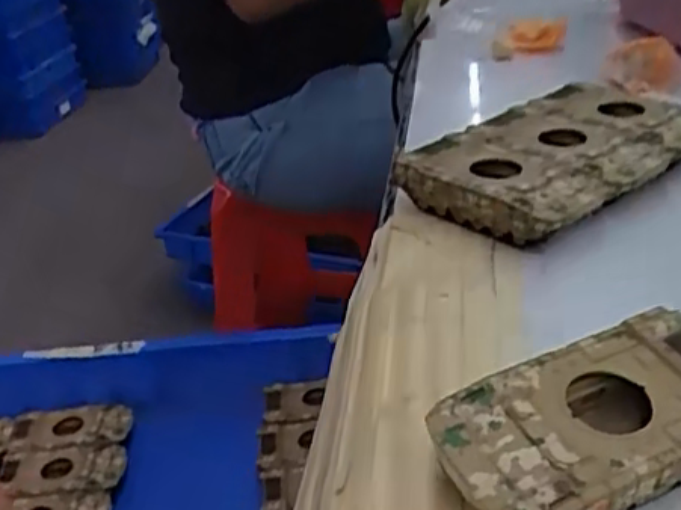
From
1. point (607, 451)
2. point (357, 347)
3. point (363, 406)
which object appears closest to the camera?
point (607, 451)

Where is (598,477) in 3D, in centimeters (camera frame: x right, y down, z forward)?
(6.8, 5.9, 22.3)

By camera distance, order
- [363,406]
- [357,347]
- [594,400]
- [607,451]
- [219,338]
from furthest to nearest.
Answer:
[219,338], [357,347], [363,406], [594,400], [607,451]

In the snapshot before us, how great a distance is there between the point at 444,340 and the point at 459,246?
8.6 centimetres

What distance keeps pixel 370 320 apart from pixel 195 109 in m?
0.730

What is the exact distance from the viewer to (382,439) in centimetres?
26.6

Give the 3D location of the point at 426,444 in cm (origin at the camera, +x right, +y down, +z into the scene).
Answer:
(2.6, 5.7, 25.5)

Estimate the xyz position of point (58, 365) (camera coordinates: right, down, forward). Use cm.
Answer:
(-24.3, 9.6, 74.6)

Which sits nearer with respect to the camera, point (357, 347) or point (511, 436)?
point (511, 436)

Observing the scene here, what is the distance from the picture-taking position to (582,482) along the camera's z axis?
0.222 metres

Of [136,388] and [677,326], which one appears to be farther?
[136,388]

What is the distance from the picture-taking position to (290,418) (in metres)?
0.701

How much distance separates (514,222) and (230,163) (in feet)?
2.375

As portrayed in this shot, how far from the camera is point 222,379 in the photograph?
72.8cm

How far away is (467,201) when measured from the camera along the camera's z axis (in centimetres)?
38.3

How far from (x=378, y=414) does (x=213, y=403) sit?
472 mm

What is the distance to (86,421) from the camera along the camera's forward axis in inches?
28.61

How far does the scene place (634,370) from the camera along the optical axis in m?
0.252

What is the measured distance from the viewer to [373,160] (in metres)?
0.981

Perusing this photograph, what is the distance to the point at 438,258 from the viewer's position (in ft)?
1.227

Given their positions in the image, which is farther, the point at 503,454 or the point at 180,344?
the point at 180,344

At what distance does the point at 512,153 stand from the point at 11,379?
0.531 m

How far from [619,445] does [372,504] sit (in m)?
0.071
